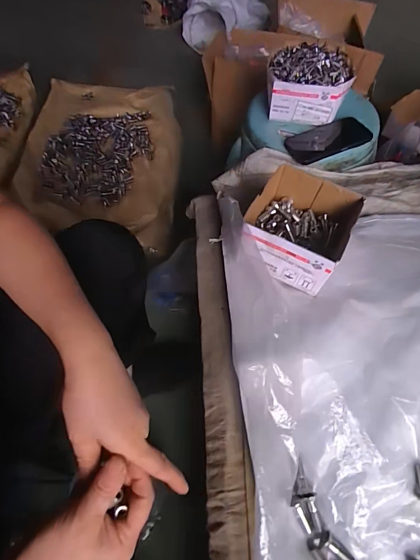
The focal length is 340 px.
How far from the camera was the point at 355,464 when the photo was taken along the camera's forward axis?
0.353 meters

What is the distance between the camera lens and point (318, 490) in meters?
0.369

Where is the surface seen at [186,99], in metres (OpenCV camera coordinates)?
(-0.129, -1.004, 1.901)

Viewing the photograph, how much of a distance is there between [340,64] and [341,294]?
0.508 meters

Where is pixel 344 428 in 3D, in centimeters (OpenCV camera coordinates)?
(14.7, 16.2, 36.3)

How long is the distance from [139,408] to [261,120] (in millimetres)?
655

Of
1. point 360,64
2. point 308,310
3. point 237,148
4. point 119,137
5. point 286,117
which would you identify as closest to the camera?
point 308,310

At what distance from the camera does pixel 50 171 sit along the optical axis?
1108mm

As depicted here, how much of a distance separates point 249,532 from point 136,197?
0.914m

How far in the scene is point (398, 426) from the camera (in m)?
0.381

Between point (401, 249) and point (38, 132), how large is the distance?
1.280 m

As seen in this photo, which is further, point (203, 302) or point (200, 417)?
point (200, 417)

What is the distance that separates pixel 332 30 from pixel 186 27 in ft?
2.344

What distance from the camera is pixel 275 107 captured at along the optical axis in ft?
2.281

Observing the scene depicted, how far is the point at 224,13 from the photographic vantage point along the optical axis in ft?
4.629

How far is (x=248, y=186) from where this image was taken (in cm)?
62.0

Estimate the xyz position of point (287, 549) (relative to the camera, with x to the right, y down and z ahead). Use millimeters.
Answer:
(80, 279, 341)

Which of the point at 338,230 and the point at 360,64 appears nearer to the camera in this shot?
the point at 338,230

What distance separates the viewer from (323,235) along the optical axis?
0.507 meters

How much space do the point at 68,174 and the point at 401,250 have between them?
100.3 cm

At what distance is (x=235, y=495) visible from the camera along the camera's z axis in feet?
1.256

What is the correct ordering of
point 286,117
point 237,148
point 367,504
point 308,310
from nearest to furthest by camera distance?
point 367,504
point 308,310
point 286,117
point 237,148

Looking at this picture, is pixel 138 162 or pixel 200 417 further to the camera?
pixel 138 162
